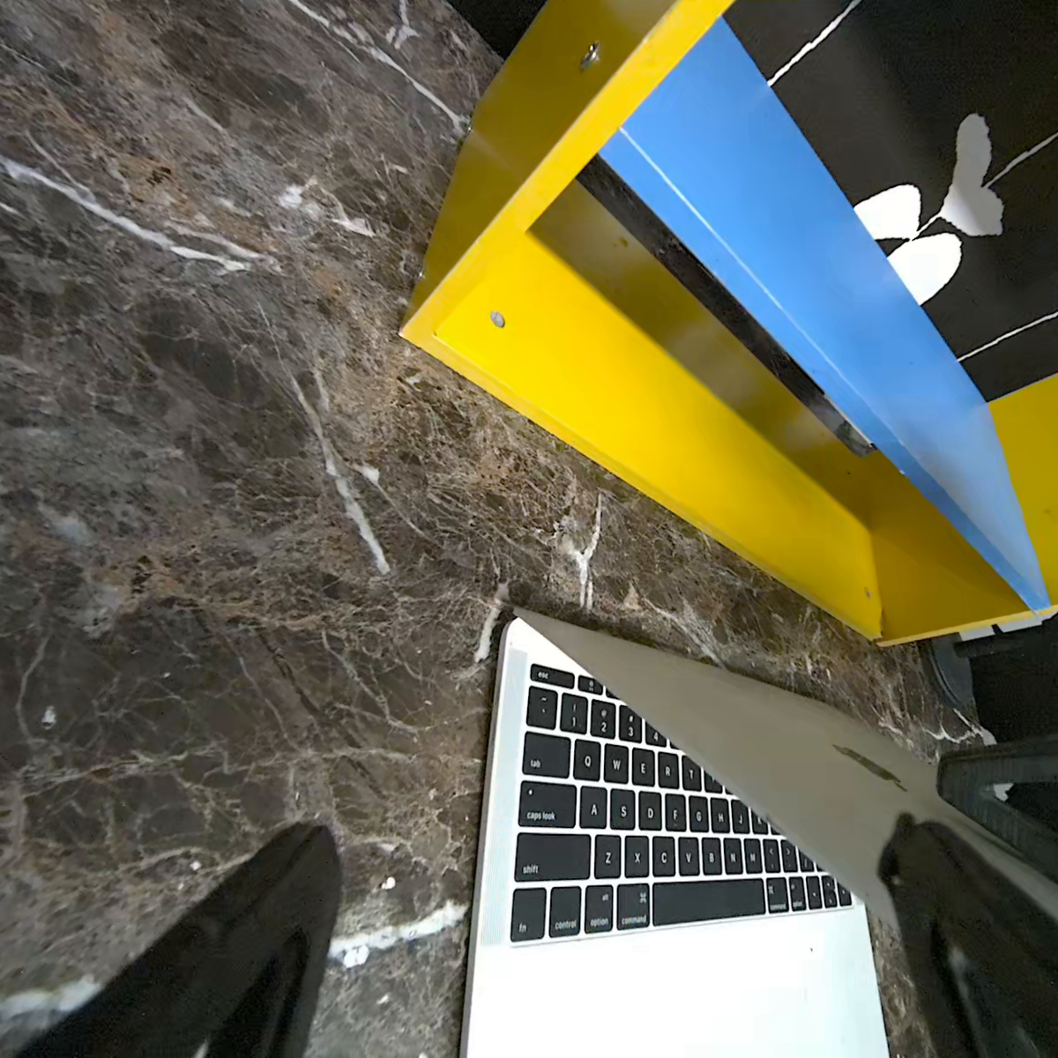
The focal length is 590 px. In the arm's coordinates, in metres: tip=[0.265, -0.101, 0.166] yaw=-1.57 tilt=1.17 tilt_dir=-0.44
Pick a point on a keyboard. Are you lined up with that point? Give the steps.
Keyboard: pixel (642, 850)
Where the gripper would land, going straight down: (280, 863)
Error right in the image ≈ 0.161 m
Error up in the image ≈ 0.006 m
Image right, in the arm's axes = (cos(yaw), sin(yaw)) = (cos(-1.57), sin(-1.57)) = (0.001, -1.000)
Image up, in the arm's axes = (-sin(yaw), cos(yaw)) = (1.000, 0.001)
Move = error right × image right + error up × image up = 0.161 × (0.001, -1.000) + 0.006 × (1.000, 0.001) = (0.006, -0.161) m
New position = tip + move = (0.265, -0.101) + (0.006, -0.161) = (0.271, -0.262) m
Distance to move = √(0.006² + (-0.161)²) = 0.161 m
Lined up (within 0.02 m)? 0.161 ≥ 0.02, so no
